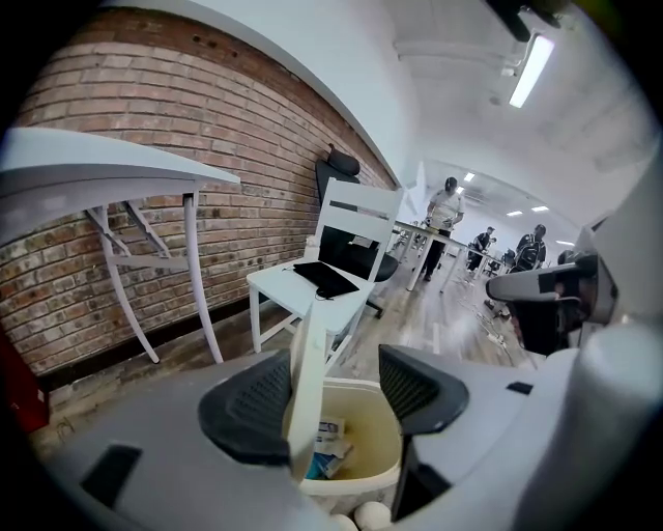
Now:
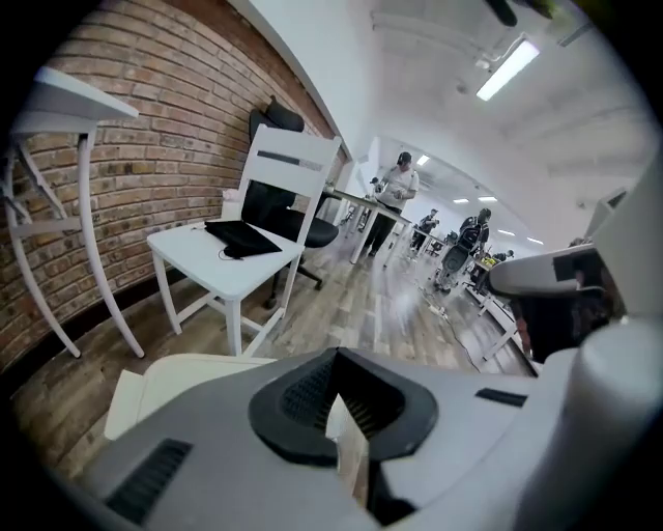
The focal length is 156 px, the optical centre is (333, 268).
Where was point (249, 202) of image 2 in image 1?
[323, 244]
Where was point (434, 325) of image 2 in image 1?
[492, 354]
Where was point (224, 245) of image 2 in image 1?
[315, 286]
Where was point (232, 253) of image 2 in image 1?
[324, 294]
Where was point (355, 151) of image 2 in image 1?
[403, 177]
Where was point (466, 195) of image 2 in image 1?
[519, 206]
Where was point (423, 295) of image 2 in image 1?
[481, 322]
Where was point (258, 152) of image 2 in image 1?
[330, 202]
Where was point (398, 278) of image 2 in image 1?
[455, 304]
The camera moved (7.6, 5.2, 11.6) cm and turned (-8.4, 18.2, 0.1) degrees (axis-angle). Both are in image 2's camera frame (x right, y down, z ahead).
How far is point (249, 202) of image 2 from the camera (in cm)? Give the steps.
Match in image 1: (323, 244)
Lens distortion: too large to triangulate
Depth by eye ≈ 70.6 cm
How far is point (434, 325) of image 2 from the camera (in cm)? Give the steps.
Match in image 1: (492, 354)
Lens distortion: too large to triangulate
Depth by eye ≈ 126.8 cm
